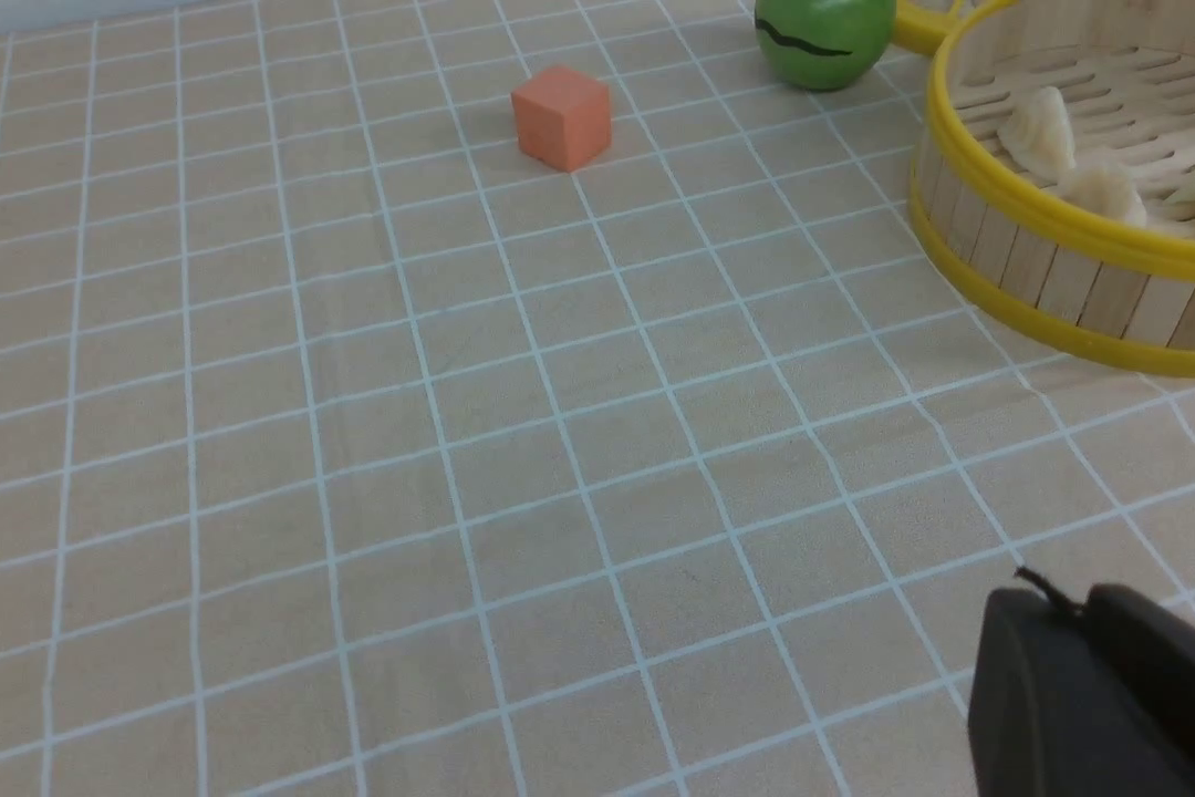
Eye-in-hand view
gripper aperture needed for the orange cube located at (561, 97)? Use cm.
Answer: Roughly 5 cm.
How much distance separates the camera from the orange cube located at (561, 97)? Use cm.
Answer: Roughly 50 cm.
